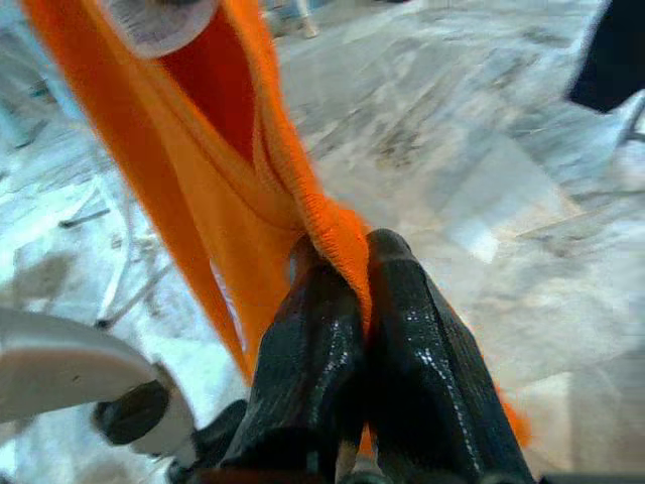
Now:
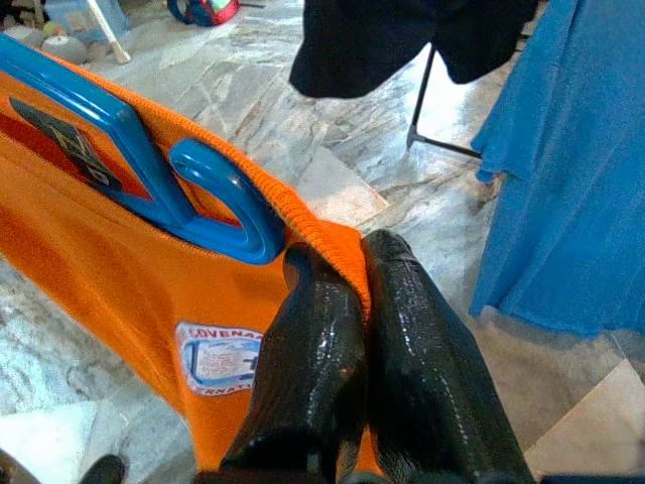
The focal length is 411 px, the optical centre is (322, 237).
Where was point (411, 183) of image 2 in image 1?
[617, 190]
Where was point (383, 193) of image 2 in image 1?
[576, 197]
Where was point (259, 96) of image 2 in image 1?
[441, 75]
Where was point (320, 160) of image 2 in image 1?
[501, 151]
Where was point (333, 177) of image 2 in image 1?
[513, 172]
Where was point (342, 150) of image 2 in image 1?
[529, 142]
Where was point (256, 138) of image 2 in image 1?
[431, 120]
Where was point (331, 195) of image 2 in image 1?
[507, 191]
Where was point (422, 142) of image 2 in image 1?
[641, 142]
